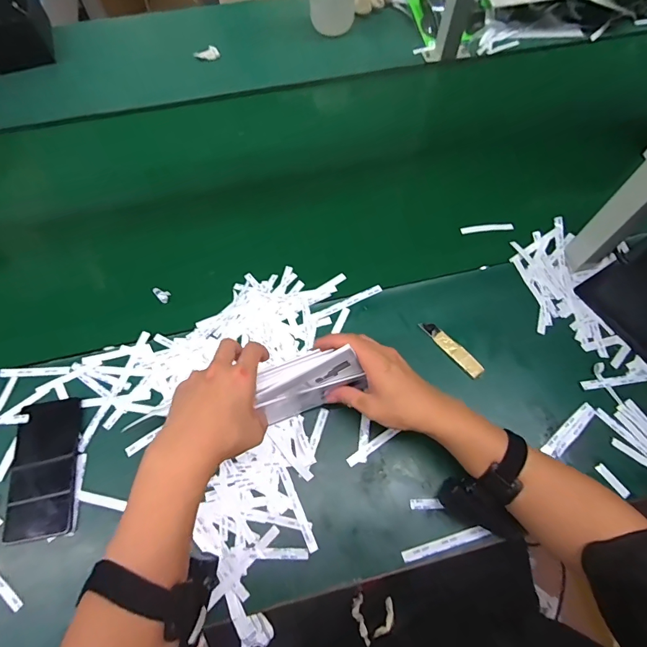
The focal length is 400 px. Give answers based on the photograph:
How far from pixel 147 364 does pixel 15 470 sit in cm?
19.4

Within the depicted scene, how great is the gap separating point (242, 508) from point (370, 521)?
15.3 centimetres

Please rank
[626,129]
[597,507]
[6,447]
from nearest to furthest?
[597,507] < [6,447] < [626,129]

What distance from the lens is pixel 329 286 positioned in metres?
0.611

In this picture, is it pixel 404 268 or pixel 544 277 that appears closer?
pixel 544 277

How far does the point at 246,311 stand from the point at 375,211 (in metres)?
0.701

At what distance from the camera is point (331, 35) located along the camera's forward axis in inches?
35.75

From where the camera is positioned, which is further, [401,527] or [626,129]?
[626,129]

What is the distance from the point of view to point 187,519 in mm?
314

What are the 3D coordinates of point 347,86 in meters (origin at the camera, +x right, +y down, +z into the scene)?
(0.061, -0.586, 0.984)

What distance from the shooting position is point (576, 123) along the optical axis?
89.0 centimetres

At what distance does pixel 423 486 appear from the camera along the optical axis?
0.481 meters

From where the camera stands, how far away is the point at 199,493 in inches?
12.68

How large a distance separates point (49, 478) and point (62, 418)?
0.244ft

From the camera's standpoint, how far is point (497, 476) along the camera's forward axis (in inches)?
16.15

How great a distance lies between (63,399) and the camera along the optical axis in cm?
53.0

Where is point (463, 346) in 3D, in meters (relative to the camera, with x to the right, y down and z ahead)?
(0.196, 0.033, 0.559)

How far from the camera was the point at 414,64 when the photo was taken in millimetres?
861

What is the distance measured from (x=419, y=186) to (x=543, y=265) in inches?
22.01

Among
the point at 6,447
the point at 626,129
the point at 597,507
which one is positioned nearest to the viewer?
the point at 597,507

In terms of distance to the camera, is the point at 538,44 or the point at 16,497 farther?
the point at 538,44

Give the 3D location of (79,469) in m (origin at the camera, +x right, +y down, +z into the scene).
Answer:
(-0.302, 0.180, 0.492)

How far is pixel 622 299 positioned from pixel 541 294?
97 mm
